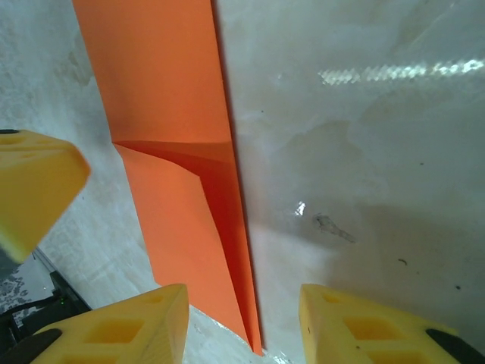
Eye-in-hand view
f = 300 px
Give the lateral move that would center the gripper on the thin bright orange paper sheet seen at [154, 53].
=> It's 3.6 cm left.
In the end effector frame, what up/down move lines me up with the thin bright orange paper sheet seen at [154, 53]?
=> Offset is 6.8 cm up.
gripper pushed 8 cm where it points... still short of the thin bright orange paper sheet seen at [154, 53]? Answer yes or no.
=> No
